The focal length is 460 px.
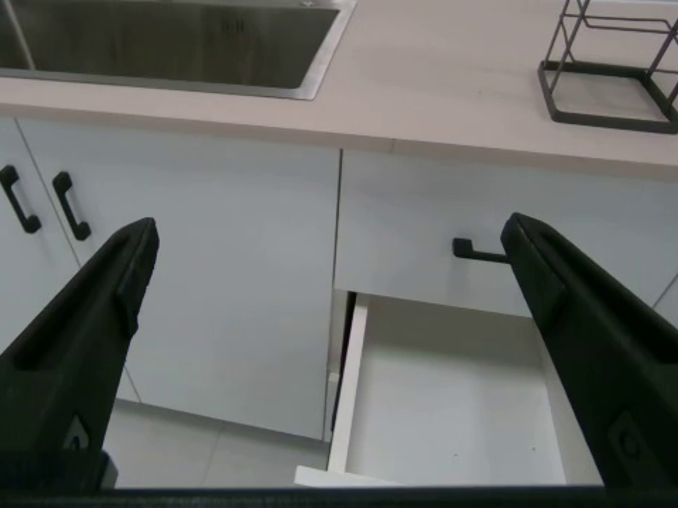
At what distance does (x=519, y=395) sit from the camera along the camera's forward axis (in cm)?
72.6

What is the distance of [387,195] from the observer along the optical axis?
51.7 cm

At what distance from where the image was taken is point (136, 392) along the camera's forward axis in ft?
2.864

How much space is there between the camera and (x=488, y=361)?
0.761 metres

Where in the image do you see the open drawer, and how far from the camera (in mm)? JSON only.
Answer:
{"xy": [458, 395], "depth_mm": 717}

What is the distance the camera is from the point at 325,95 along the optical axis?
20.89 inches

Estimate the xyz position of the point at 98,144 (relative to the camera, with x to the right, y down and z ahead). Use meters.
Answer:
(-0.279, -0.127, 0.518)

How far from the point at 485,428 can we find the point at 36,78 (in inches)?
29.63

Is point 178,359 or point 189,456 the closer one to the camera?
point 178,359

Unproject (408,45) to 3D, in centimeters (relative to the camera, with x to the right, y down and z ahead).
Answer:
(9.8, -29.8, 68.2)

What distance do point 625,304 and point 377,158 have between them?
15.93 inches

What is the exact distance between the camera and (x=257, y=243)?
23.04 inches

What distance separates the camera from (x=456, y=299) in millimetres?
605

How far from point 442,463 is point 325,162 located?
17.18 inches

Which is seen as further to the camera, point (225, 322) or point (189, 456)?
point (189, 456)

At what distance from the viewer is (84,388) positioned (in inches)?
3.19

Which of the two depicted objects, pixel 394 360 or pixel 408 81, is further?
pixel 394 360

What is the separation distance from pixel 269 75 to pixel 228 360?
52.3cm
